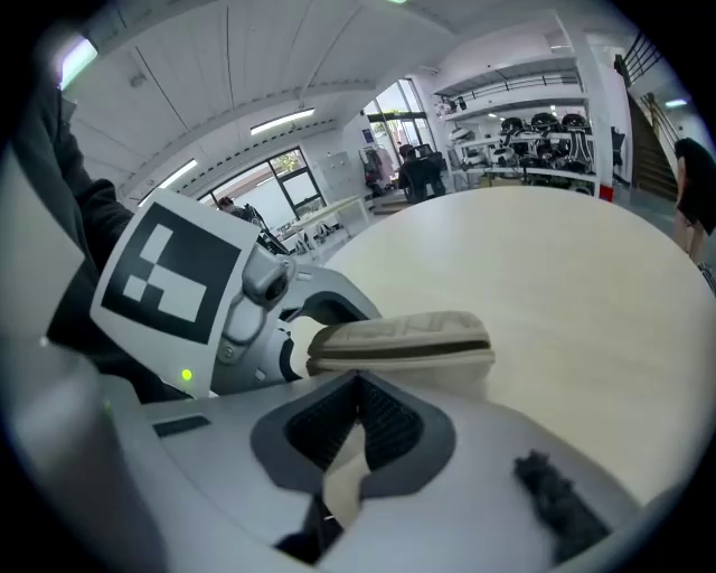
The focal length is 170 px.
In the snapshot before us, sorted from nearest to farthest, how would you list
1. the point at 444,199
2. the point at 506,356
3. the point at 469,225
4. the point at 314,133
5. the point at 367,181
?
the point at 506,356
the point at 469,225
the point at 444,199
the point at 314,133
the point at 367,181

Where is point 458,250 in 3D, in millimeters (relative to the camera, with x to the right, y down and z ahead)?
(195, -77, 309)

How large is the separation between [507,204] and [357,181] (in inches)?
195.00

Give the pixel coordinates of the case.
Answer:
[404, 339]

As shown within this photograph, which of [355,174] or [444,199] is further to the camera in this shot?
[355,174]

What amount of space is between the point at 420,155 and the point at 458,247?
2.158 metres

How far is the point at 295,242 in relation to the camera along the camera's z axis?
4172 mm

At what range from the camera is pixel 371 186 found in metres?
4.744

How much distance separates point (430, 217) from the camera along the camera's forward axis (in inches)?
19.87

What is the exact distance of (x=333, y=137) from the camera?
3740 mm

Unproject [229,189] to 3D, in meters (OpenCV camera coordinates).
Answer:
(-3.335, -2.493, 3.263)

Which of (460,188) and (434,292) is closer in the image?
(434,292)

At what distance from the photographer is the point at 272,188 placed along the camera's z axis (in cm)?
380.9

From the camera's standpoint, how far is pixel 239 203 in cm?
352.3

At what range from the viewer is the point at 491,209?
15.74 inches

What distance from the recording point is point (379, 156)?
421.8 cm

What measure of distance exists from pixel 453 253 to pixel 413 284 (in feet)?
0.381

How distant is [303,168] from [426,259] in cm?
519.7
